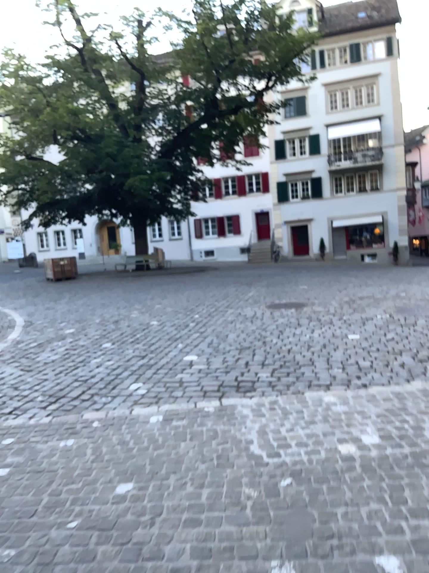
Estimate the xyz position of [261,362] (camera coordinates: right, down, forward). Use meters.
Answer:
(0.49, 0.84, 4.89)

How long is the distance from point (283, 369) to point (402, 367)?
1.07m

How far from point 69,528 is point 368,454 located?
173 cm

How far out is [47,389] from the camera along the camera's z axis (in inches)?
184

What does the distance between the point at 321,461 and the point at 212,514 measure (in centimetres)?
81

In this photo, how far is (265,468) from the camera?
278 centimetres

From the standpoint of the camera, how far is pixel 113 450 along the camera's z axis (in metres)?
3.16

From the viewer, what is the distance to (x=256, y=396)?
411cm

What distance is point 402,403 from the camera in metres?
3.65

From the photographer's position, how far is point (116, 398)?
4.29m

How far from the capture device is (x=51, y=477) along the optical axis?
2.83 meters

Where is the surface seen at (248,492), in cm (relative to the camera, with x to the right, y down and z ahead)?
(18, 111, 252)

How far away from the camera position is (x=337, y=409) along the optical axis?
12.0 feet

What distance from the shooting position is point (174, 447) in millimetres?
3139

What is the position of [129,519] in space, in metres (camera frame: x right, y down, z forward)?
(-0.41, 1.17, 2.34)

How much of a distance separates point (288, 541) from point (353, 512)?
0.39 m
